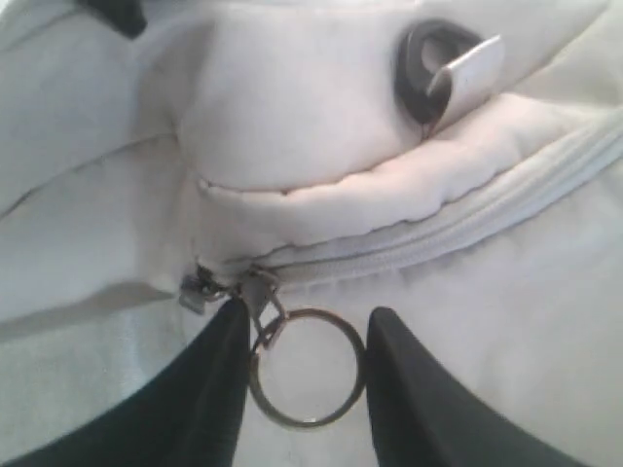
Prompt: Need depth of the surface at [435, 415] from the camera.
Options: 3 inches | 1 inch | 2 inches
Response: 3 inches

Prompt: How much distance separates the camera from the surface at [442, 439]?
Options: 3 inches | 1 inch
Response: 3 inches

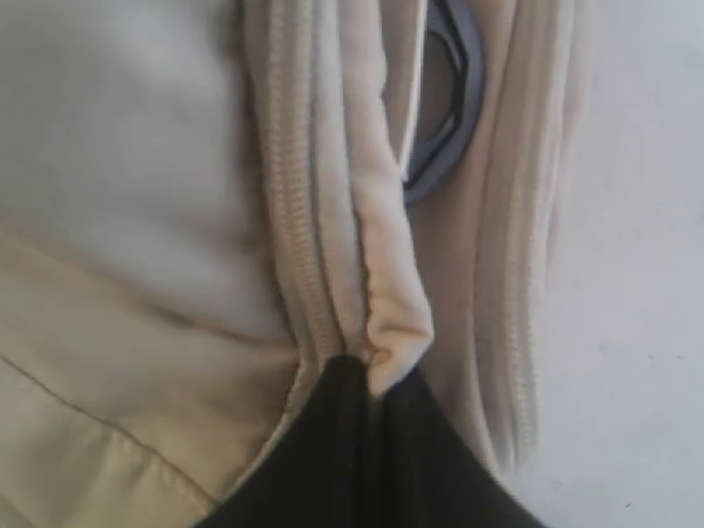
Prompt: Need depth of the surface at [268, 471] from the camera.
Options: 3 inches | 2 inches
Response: 3 inches

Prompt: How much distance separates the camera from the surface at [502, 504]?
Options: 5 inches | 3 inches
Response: 3 inches

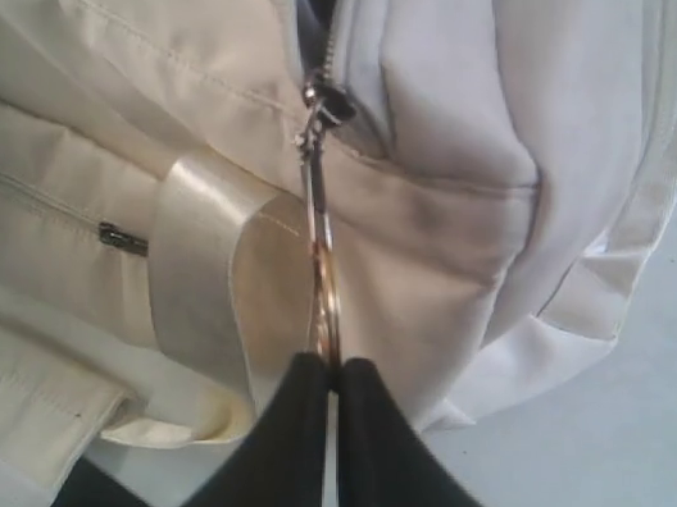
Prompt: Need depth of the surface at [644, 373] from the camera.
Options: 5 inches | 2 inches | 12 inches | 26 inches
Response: 12 inches

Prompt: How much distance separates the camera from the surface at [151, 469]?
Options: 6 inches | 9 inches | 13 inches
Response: 13 inches

